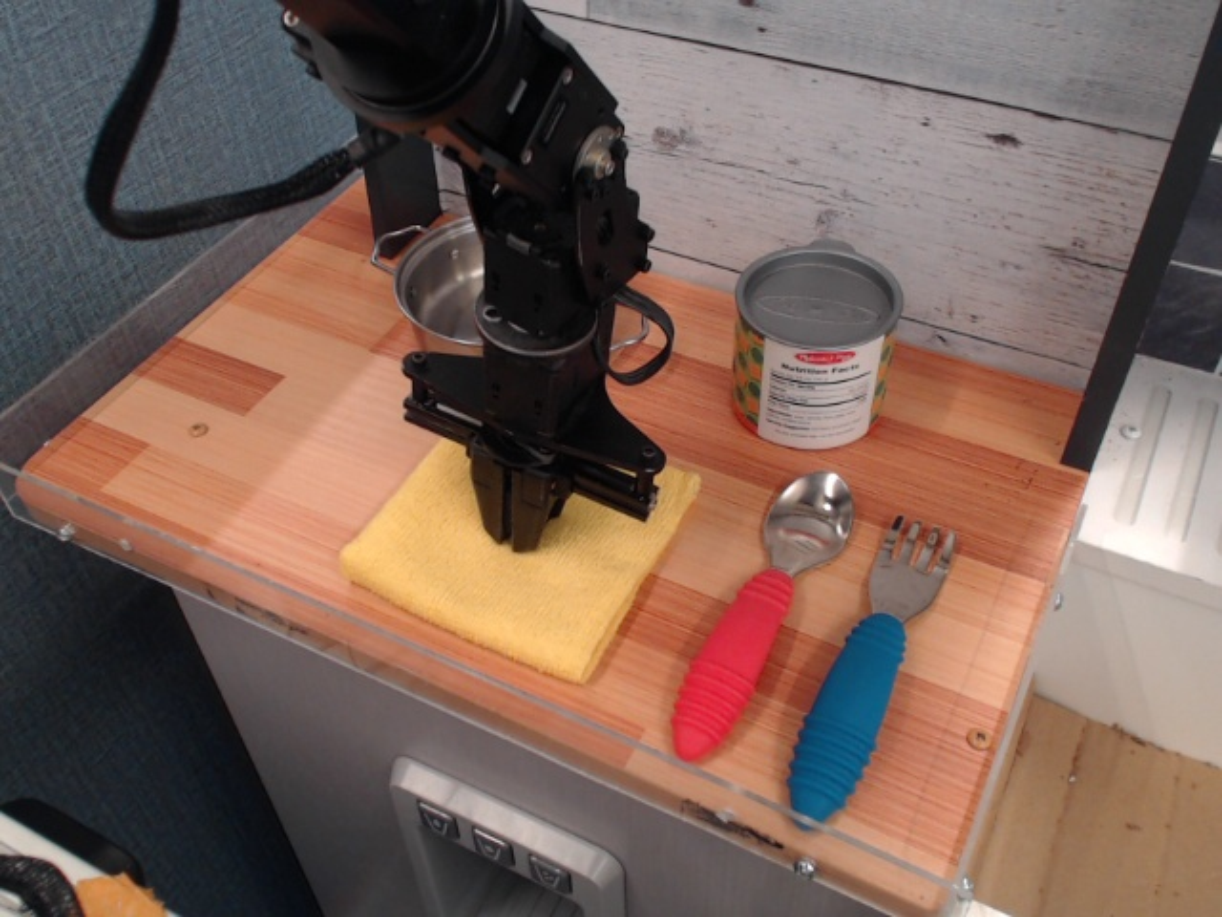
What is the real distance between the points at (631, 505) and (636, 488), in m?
0.008
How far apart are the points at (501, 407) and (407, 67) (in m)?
0.166
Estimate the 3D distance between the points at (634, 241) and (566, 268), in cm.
2.8
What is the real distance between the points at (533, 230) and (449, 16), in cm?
10.8
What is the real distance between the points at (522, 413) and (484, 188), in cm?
8.2
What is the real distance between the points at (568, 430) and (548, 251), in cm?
7.9
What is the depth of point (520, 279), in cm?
36.0
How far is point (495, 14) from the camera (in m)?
0.254
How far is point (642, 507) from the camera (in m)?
0.415
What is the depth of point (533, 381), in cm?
38.7
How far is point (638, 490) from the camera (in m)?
0.414
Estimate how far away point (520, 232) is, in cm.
35.3
